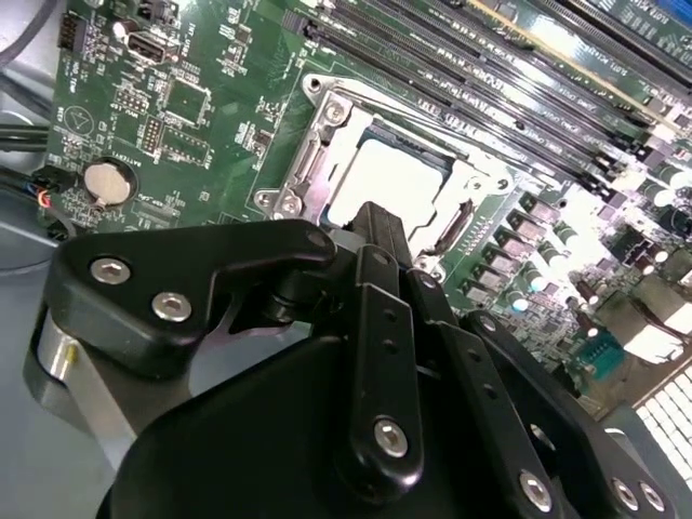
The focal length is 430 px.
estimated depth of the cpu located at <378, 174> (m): 0.186
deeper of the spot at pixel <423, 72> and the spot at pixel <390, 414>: spot at pixel <423, 72>
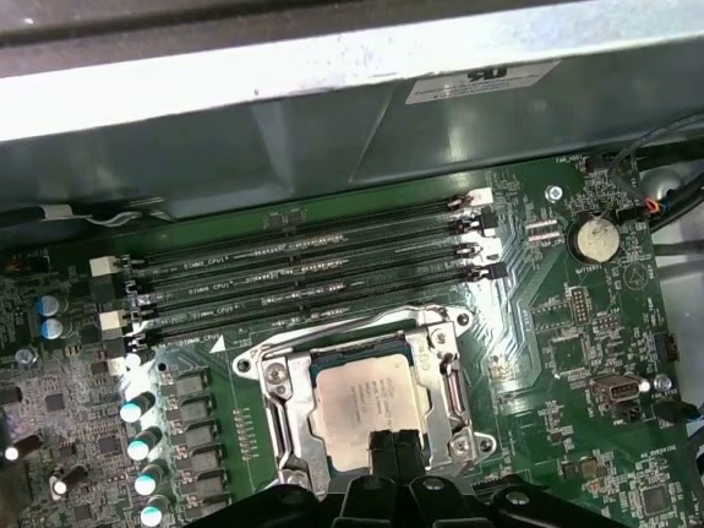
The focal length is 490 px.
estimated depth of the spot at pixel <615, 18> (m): 0.060
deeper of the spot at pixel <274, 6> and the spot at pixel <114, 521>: spot at pixel <114, 521>
